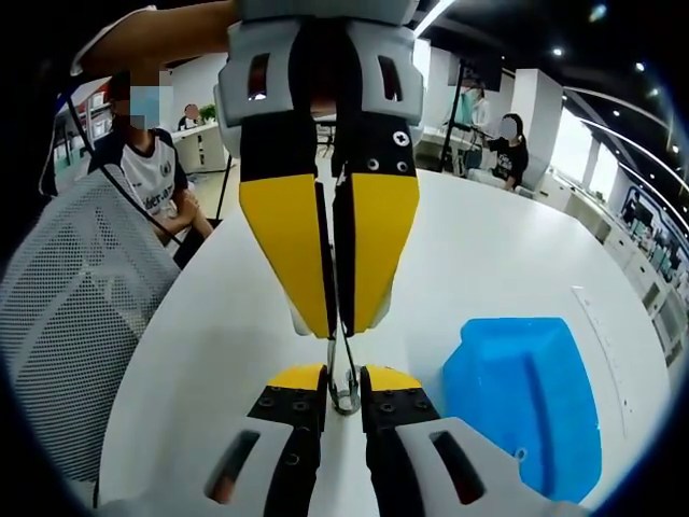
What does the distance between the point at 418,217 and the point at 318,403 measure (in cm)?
32.8

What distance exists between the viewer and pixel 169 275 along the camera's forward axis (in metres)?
0.20

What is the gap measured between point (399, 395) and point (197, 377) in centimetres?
14.9

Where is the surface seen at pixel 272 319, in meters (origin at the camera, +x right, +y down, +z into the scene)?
(-0.063, 0.047, 0.182)

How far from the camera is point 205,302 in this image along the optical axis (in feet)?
0.61

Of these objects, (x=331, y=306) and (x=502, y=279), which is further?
(x=502, y=279)

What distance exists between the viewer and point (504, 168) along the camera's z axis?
5.132 ft

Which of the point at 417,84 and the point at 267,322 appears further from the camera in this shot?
the point at 267,322

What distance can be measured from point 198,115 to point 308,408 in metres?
4.12

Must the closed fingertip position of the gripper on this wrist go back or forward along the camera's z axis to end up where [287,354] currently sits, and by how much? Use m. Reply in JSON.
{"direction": "forward", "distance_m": 0.033}

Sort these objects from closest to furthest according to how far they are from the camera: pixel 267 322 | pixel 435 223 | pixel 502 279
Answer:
pixel 267 322
pixel 502 279
pixel 435 223

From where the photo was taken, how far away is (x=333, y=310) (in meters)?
0.07

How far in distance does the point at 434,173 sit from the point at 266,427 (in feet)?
2.15

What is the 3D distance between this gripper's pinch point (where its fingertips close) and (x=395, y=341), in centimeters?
6.2

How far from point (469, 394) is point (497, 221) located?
1.291 ft

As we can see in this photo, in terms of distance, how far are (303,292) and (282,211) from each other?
0.02 m

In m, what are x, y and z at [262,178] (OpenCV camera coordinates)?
(-0.023, -0.023, 0.055)

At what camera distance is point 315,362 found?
15.7cm

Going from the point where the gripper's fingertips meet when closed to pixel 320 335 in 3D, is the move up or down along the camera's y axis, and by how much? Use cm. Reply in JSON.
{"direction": "up", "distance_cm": 4.0}

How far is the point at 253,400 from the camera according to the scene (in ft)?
0.42

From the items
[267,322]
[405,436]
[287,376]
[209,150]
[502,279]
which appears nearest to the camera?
[405,436]

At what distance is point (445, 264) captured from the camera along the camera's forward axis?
0.26 metres

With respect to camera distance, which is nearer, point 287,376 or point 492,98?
point 287,376

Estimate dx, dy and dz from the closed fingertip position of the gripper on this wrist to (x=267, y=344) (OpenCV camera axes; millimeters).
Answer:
(-66, 2, 38)

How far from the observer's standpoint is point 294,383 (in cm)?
8.1

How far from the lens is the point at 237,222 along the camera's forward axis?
29.8 cm

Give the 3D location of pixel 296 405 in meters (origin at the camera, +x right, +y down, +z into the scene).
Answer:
(-0.018, 0.050, 0.068)
